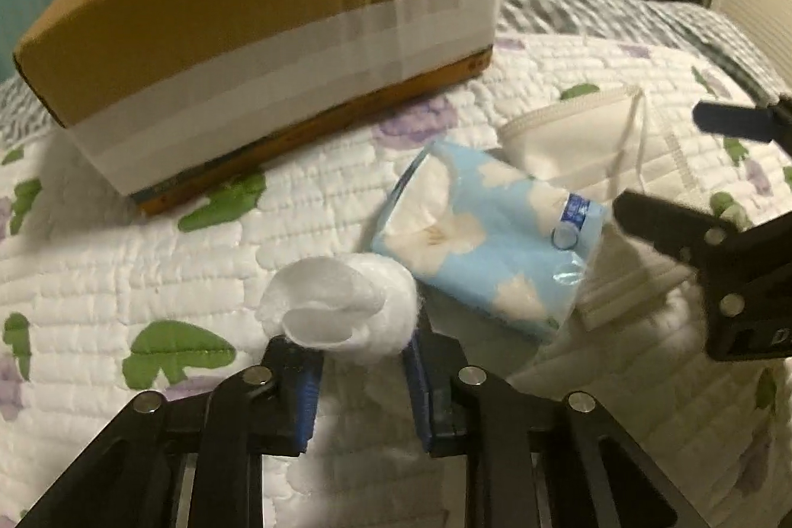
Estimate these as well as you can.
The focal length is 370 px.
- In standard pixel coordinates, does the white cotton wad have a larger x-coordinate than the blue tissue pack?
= no
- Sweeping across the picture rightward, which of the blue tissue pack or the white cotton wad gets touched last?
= the blue tissue pack
